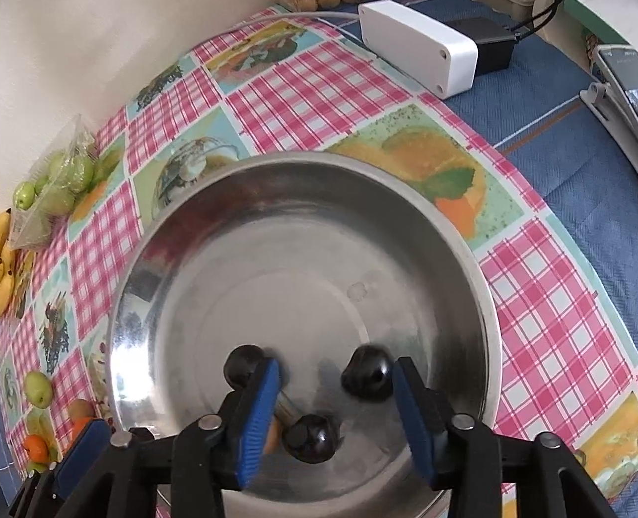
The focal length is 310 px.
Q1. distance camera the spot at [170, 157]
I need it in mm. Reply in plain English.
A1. From the look of it, the spot at [170, 157] is 253 mm from the camera.

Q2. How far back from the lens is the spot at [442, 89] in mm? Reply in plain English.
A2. Along the camera's viewing axis, the spot at [442, 89] is 185 mm out.

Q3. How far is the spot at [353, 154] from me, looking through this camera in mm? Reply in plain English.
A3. In this image, the depth of the spot at [353, 154] is roughly 197 mm.

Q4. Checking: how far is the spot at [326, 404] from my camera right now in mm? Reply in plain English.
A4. The spot at [326, 404] sits 150 mm from the camera.

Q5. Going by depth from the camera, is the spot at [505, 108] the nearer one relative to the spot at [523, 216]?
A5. no

